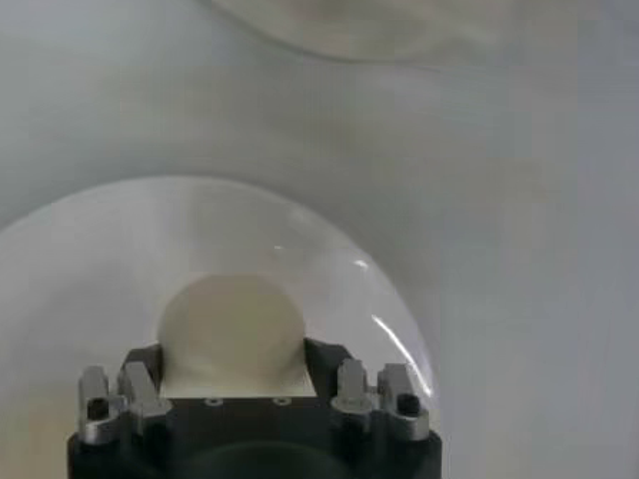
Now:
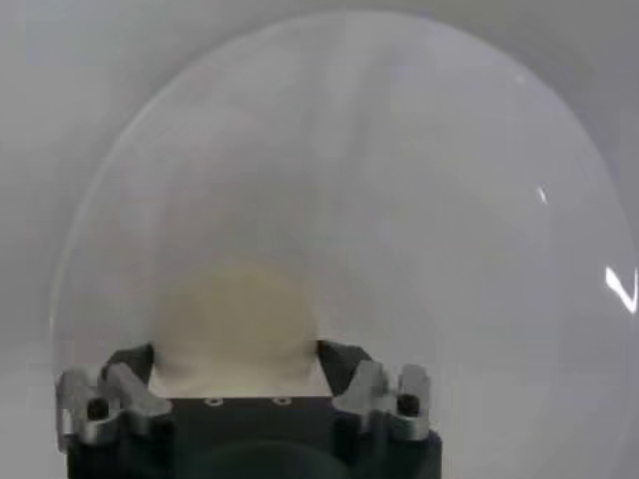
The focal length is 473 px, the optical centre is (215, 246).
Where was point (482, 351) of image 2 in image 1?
hidden
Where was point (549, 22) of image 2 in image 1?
[382, 174]
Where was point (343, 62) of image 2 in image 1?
[167, 216]
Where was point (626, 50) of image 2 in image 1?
[452, 202]
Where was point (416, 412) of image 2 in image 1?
on the gripper
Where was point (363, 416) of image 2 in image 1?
on the gripper
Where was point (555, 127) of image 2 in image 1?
[367, 281]
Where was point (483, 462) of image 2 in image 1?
out of view
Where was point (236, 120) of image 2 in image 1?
[65, 262]
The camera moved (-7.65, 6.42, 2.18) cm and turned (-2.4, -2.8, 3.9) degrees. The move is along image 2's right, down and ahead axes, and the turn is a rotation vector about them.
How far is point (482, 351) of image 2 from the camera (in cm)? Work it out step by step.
In image 1: hidden, so can't triangulate
Depth by eye ≈ 26.5 cm
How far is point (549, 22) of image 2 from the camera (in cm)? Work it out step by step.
In image 1: (382, 174)
Lens distortion: small
With the camera's turn undone = (382, 174) rotated by (2.4, 2.8, -3.9) degrees = (404, 140)
Disparity in x = 404 - 549 = -145 px
Pixels from centre = 404 - 215 = 189 px
Depth = (focal length · move right - pixels from centre · move ahead) / disparity = (473 · (-7.65) - 189 · 2.18) / (-145) = (-3618.45 - 412.02) / (-145) = -4030.47 / (-145) = 27.8 cm
